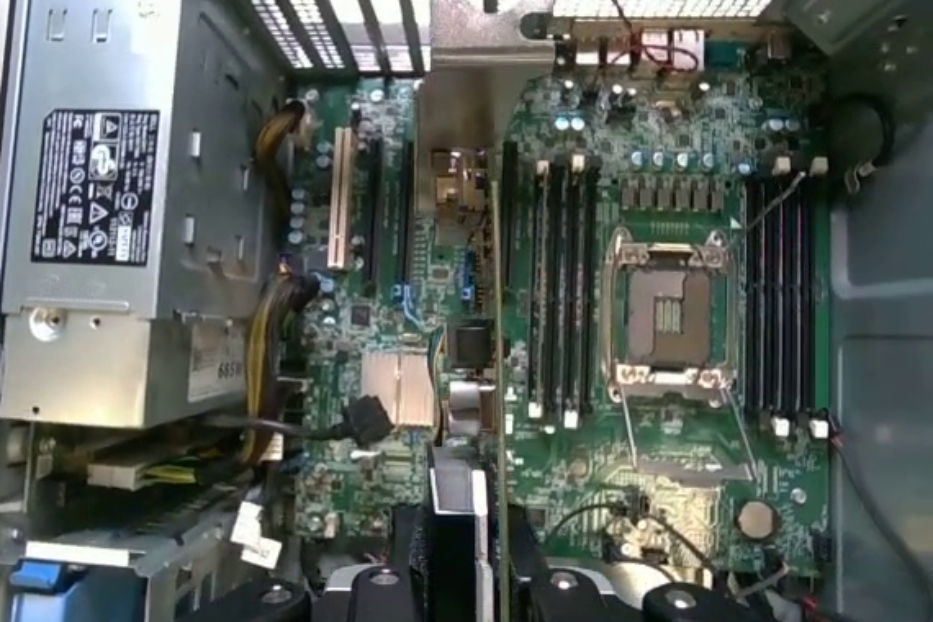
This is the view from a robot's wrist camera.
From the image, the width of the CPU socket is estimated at 8 centimeters.
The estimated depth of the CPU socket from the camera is 38 centimeters.
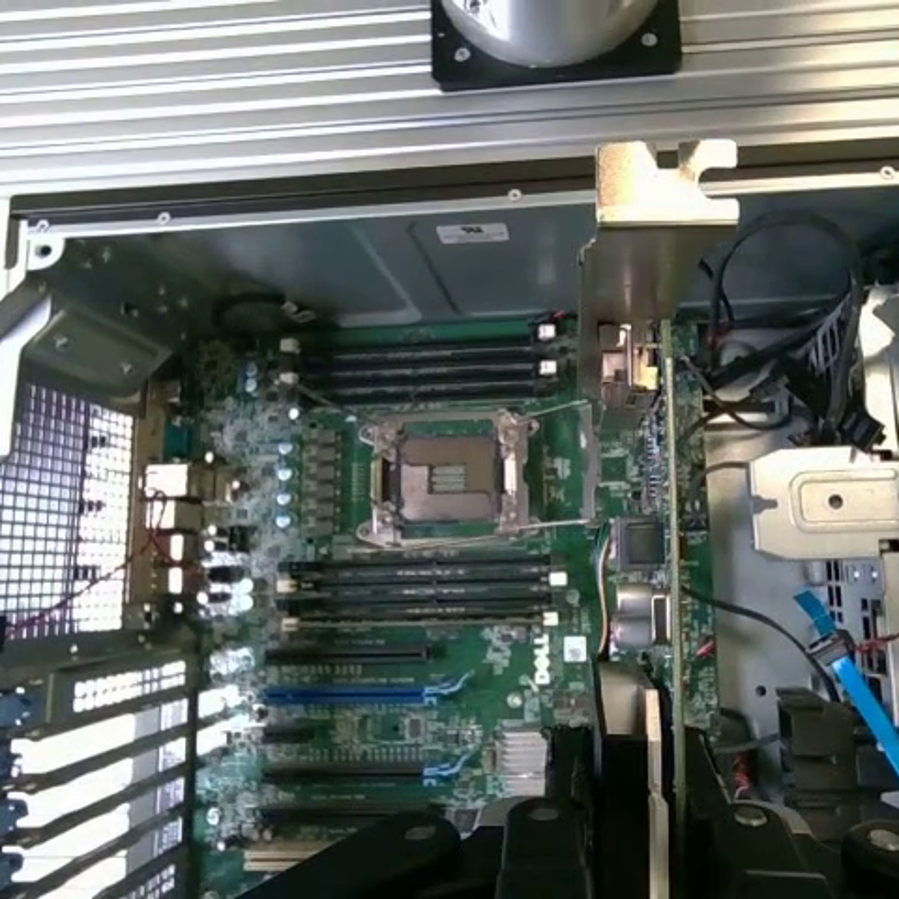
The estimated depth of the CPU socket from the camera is 41 centimeters.
